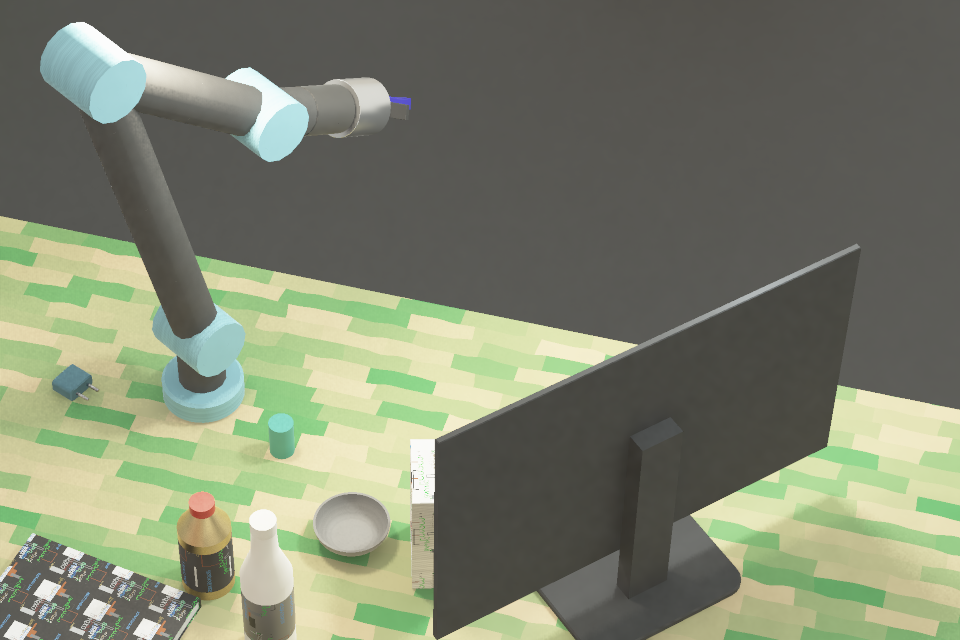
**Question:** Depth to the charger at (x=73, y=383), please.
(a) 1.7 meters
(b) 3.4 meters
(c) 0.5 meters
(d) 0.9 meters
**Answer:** (b)

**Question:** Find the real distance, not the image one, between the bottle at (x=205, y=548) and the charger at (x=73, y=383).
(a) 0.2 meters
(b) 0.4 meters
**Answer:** (b)

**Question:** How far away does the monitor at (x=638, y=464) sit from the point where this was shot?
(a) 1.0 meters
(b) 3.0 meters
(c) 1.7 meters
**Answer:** (b)

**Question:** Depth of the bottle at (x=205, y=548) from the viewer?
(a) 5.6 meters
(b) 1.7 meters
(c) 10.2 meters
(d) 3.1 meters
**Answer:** (d)

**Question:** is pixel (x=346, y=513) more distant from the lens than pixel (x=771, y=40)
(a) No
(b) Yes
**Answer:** (a)

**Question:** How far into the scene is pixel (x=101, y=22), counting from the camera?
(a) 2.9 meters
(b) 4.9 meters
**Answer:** (b)

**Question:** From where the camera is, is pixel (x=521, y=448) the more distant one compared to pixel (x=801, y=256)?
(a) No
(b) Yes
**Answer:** (a)

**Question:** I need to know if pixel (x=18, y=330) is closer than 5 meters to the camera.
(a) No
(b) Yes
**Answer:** (b)

